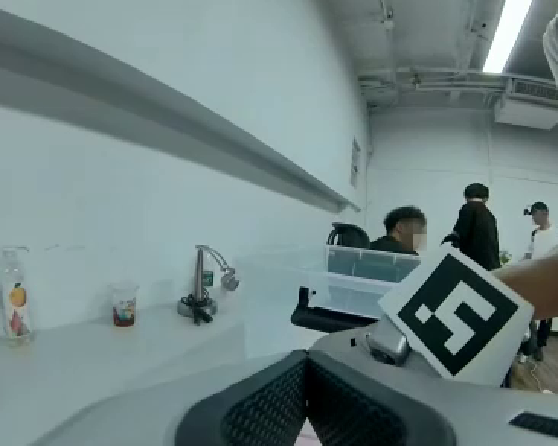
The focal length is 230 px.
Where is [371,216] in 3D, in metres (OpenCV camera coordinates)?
(1.219, -0.091, 2.924)

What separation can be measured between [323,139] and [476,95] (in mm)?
2530

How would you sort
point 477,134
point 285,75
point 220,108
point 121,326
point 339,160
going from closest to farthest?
point 121,326, point 220,108, point 285,75, point 339,160, point 477,134

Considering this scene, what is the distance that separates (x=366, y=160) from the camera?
2.902m

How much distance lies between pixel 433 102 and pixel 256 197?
9.535ft

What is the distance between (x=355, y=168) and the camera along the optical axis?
249.2 cm

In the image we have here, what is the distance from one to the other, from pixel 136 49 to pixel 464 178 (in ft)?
10.665

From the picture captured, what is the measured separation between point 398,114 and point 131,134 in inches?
125.86

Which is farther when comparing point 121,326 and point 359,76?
point 359,76

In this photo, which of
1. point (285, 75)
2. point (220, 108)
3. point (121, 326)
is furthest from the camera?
point (285, 75)

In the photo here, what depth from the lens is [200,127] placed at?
2.950 feet

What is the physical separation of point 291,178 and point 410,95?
248.7 centimetres

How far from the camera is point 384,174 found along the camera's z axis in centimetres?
286.1

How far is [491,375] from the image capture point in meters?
0.075

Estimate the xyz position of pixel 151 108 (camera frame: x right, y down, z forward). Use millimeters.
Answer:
(-438, -393, 716)

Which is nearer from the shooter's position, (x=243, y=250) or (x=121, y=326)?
(x=121, y=326)

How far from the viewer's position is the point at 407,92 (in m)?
2.518

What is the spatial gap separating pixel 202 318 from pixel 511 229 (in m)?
3.336

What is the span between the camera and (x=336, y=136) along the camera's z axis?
73.47 inches

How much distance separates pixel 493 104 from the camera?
6.823 feet

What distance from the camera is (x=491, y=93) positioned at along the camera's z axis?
1.941 metres

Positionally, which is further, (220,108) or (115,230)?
(220,108)

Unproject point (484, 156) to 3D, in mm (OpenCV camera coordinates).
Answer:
(2529, -893, 2231)
